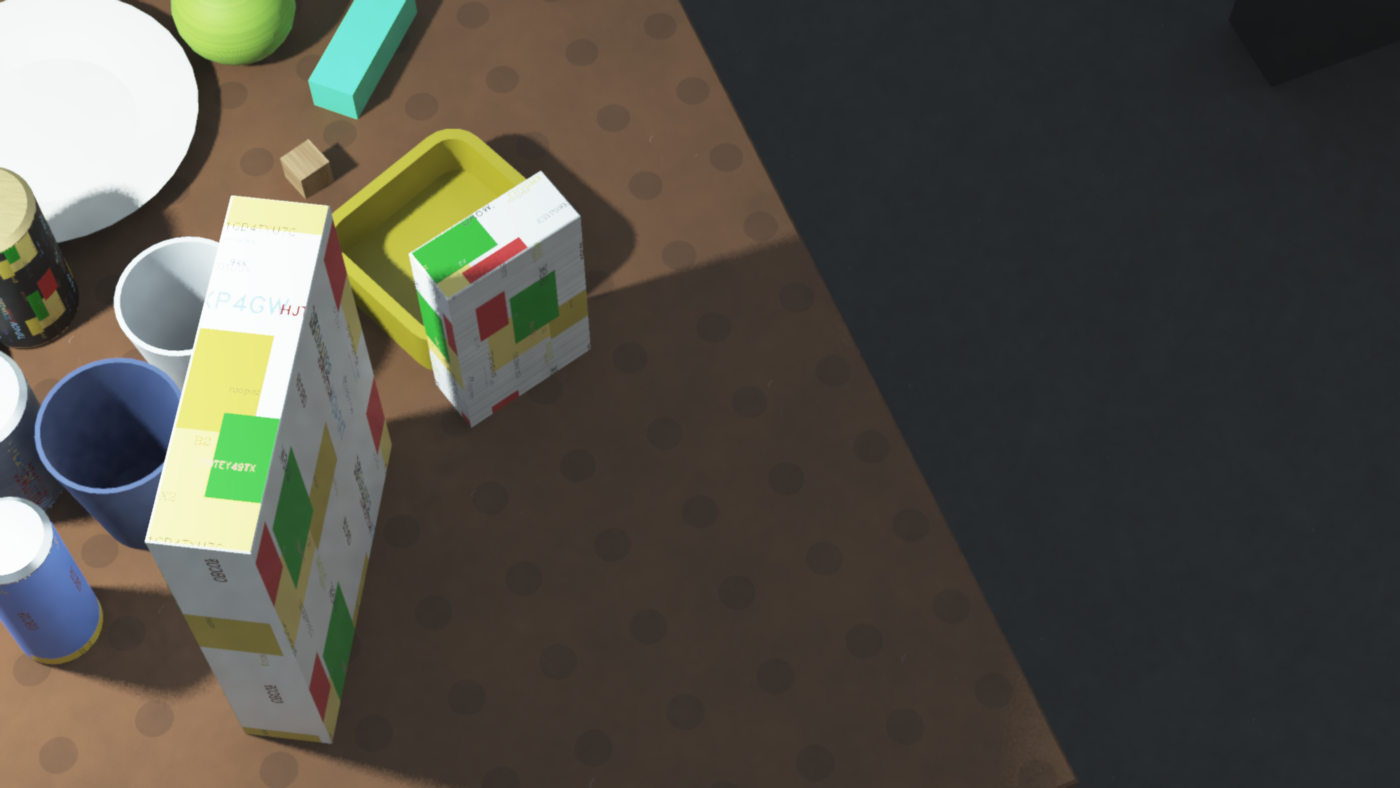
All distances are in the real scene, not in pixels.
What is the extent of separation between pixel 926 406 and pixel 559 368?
957 mm

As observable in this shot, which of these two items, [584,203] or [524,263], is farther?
[584,203]

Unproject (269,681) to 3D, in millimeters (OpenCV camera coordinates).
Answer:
(-239, 160, 1276)

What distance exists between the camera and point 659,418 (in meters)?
1.464

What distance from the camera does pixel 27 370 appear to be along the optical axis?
147.7 cm

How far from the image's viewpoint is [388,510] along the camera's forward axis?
4.704ft

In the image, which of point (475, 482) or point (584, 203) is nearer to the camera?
point (475, 482)

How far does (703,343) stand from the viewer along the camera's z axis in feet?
4.886

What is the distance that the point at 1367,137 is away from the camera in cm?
253.2

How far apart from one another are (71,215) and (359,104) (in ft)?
0.671

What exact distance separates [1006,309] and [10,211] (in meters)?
1.278

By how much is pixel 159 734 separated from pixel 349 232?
0.349 metres

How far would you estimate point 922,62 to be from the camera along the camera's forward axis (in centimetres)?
257.4

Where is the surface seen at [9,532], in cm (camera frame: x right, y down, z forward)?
(-38.5, 7.7, 128.0)

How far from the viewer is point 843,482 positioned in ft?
4.739

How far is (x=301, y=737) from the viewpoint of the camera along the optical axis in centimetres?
136.0

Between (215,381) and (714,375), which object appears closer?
(215,381)
